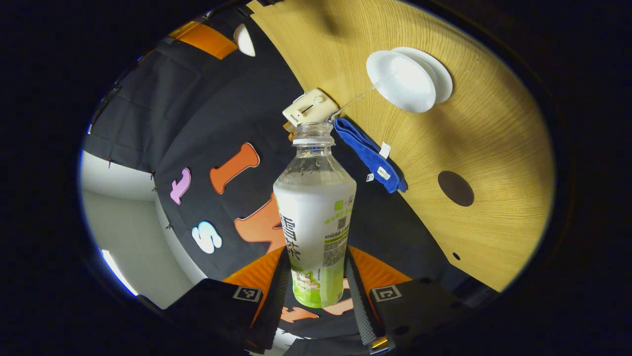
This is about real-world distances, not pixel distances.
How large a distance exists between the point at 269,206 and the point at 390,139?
52.9 cm

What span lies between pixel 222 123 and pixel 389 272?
92.6cm

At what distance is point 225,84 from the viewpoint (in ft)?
1.915

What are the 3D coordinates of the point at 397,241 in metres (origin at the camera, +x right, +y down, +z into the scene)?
(0.319, 0.270, 0.517)

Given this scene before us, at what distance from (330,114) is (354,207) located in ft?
1.273

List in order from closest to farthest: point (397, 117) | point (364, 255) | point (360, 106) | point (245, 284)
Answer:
point (245, 284) → point (364, 255) → point (397, 117) → point (360, 106)

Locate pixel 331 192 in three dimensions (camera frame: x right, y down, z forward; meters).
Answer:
(0.009, 0.007, 0.090)

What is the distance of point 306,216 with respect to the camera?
0.302ft

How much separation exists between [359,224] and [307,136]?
0.535 metres

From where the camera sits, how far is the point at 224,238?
67.0 centimetres

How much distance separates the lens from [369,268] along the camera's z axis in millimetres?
97

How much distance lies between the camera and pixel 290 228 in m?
0.102

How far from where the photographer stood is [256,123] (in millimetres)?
706

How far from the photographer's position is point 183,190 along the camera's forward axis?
27.10 inches

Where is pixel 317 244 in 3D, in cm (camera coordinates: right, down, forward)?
(0.1, 4.8, 9.8)

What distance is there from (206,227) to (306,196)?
0.921m

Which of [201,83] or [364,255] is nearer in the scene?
[364,255]

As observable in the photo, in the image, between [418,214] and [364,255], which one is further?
[418,214]

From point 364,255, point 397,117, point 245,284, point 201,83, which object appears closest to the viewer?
point 245,284

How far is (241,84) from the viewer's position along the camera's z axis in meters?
0.636

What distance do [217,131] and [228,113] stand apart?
4.79 inches

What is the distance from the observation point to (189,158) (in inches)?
27.37

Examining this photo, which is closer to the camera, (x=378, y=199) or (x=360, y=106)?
(x=360, y=106)
